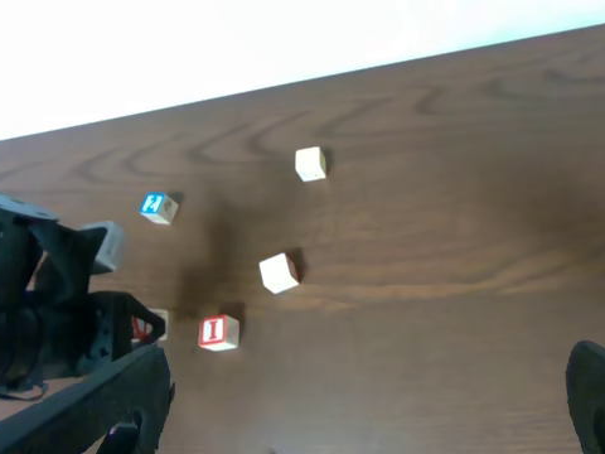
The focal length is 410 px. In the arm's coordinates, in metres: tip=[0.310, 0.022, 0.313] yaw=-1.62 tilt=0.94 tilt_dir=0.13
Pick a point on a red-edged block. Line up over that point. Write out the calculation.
Red-edged block: pixel (218, 339)
Where the gripper would land: (444, 426)
Offset right in the image ≈ -0.221 m
Offset up in the image ≈ 0.080 m
Image right, in the arm's axes = (cos(yaw), sin(yaw)) = (cos(-1.62), sin(-1.62)) = (-0.049, -0.999)
Image up, in the arm's axes = (-sin(yaw), cos(yaw)) = (0.999, -0.049)
Move = offset right × image right + offset up × image up = -0.221 × (-0.049, -0.999) + 0.080 × (0.999, -0.049) = (0.091, 0.217) m
Goal = tip + move = (0.310, 0.022) + (0.091, 0.217) = (0.401, 0.239) m
Length of the move = √(0.091² + 0.217²) = 0.235 m
Lined up to begin with (within 0.02 m)? 0.235 ≥ 0.02, so no
